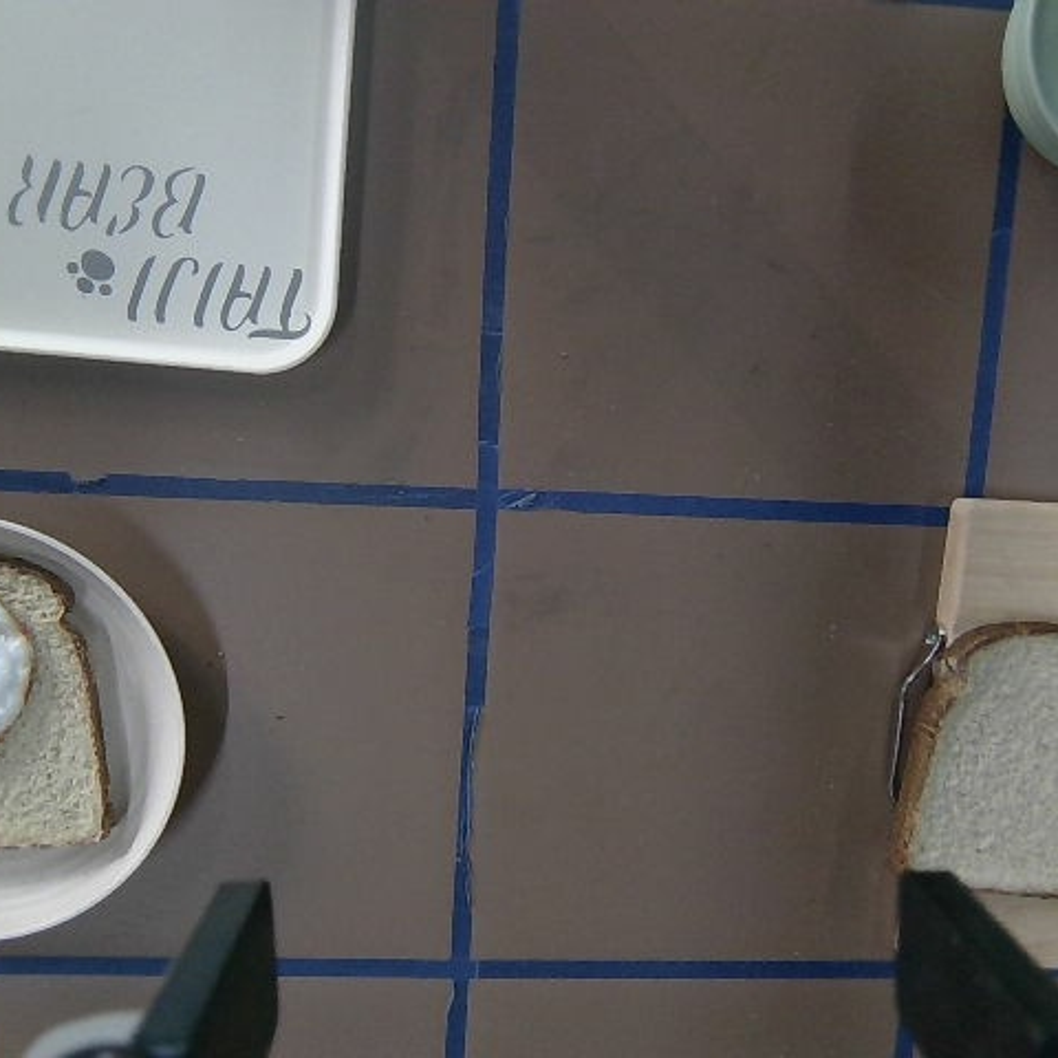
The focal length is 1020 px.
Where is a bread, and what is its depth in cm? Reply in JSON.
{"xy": [1023, 728], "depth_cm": 48.7}
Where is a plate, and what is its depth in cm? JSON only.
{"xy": [5, 893], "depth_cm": 47.8}
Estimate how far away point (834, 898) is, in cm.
52.3
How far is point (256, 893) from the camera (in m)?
0.138
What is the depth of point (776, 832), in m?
0.515
